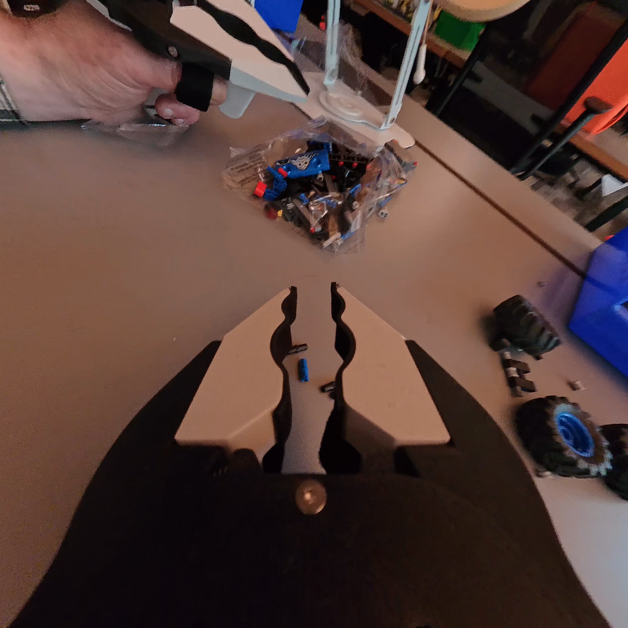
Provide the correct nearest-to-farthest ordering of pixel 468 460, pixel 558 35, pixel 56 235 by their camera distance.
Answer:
pixel 468 460 → pixel 56 235 → pixel 558 35

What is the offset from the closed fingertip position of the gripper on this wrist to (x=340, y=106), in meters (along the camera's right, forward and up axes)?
(0.040, 0.253, 0.305)

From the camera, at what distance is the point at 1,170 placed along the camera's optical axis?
7.61 inches

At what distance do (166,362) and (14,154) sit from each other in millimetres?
214

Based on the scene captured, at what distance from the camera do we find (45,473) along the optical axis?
0.12 metres

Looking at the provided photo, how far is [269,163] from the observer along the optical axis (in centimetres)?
29.0

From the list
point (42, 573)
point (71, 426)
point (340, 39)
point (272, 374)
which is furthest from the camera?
point (340, 39)

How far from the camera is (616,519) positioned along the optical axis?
19.2cm

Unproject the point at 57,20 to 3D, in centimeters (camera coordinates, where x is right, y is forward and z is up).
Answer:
(-17.9, 18.4, 20.5)

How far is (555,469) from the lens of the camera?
0.613 ft

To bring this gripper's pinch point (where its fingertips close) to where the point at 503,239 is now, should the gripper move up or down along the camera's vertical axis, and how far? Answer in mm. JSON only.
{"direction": "up", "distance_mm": 88}

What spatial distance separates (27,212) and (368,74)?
67.4 centimetres

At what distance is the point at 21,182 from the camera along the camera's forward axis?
7.61 inches

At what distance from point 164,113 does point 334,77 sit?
0.34 metres

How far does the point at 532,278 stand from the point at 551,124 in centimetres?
114.5

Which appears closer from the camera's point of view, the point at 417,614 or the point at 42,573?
the point at 417,614

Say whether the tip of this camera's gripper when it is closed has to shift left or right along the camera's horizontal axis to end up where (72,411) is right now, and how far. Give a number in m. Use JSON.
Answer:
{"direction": "left", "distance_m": 0.124}

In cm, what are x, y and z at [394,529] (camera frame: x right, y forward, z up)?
(1.4, 4.5, -3.7)

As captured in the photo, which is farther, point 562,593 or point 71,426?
point 71,426

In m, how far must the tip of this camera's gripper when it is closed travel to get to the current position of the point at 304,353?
0.06

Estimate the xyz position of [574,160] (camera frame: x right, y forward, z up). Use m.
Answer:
(1.759, 1.781, 1.038)

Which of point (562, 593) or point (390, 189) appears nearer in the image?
point (562, 593)

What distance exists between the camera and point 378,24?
5.082 feet

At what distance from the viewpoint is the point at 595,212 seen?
2.81 m

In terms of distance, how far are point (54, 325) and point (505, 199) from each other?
1.908 feet

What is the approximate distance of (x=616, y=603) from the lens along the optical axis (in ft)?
0.53

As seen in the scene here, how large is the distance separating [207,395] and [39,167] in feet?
0.86
